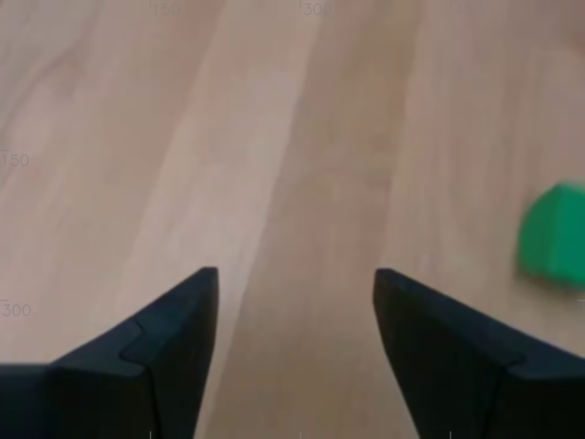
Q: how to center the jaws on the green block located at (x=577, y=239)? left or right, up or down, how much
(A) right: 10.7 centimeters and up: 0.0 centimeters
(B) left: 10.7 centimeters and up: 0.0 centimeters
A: A
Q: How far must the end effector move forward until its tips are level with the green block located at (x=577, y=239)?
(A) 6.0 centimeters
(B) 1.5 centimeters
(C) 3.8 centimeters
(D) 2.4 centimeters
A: C
